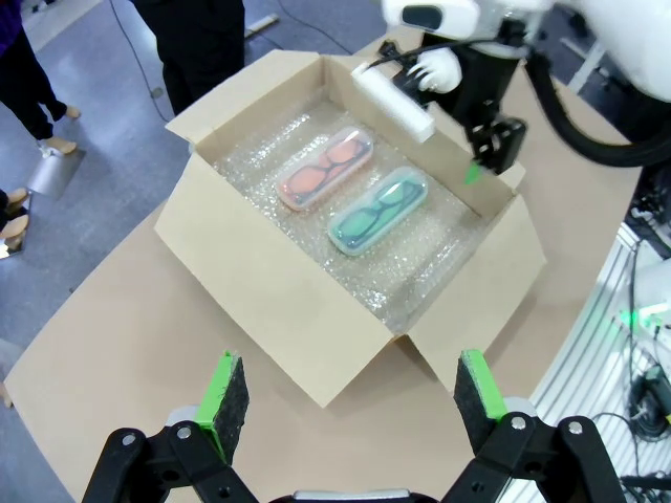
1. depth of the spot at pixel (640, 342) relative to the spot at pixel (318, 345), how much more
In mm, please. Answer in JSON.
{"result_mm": 219}
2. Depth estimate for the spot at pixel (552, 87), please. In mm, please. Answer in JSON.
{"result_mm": 278}
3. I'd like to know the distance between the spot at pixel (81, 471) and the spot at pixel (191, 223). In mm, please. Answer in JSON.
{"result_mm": 398}
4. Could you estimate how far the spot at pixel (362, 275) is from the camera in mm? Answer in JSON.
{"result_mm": 506}
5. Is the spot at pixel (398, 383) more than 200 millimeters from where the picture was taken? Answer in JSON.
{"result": true}
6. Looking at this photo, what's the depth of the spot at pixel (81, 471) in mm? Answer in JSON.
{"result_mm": 393}
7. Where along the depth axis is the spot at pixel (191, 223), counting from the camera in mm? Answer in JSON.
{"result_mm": 472}
